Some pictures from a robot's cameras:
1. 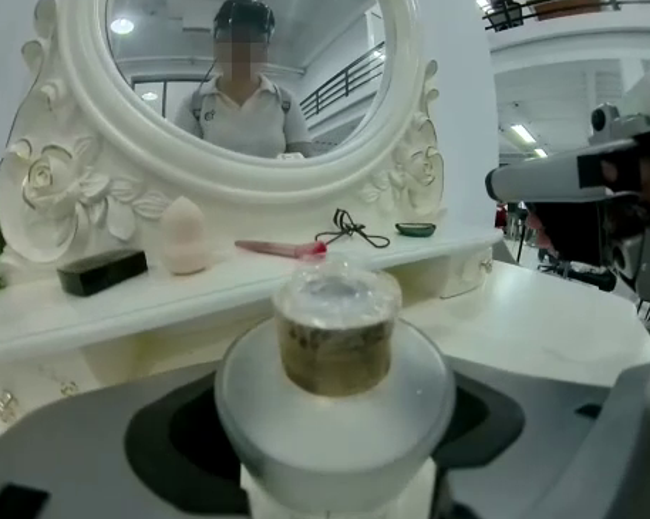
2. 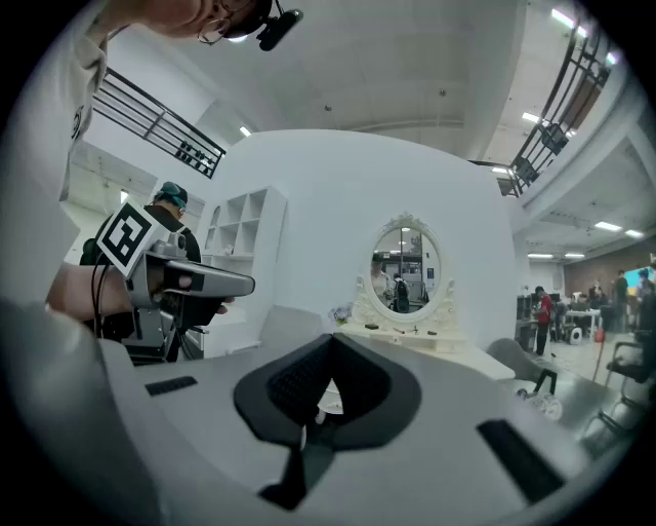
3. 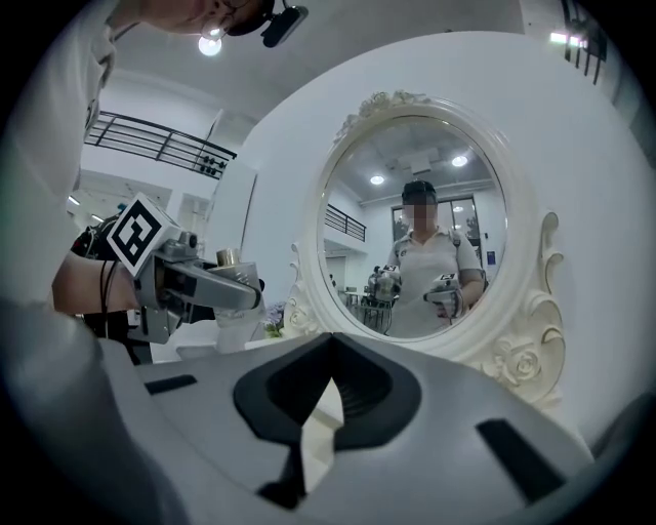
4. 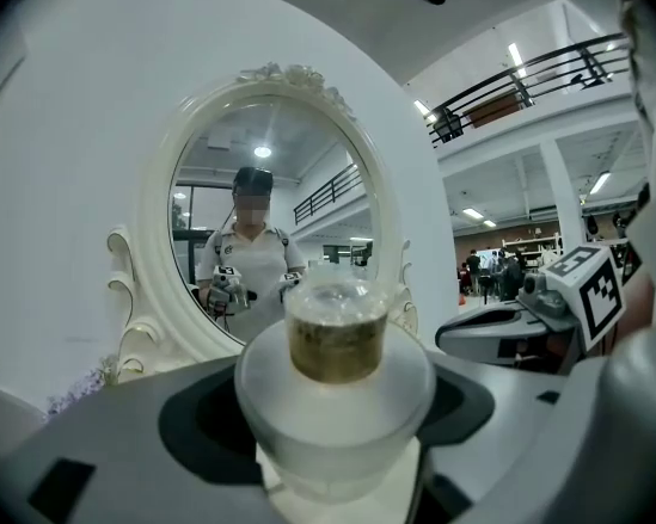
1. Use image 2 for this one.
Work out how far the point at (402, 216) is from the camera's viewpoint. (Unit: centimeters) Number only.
96.2
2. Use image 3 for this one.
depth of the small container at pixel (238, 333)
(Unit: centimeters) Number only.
64.6
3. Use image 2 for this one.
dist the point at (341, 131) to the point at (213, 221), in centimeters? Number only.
190.8
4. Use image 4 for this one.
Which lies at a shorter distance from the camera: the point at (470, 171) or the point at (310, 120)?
point at (310, 120)
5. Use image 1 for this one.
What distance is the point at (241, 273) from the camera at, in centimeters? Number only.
15.9
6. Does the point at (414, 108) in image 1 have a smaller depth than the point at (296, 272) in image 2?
Yep
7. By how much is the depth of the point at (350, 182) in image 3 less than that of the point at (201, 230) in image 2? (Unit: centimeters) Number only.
154.1
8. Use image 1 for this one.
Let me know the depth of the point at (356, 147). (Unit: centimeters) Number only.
26.5
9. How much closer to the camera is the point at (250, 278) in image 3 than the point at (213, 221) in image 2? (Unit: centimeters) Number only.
150.9
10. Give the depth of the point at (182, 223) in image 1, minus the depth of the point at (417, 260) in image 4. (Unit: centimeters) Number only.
-38.7
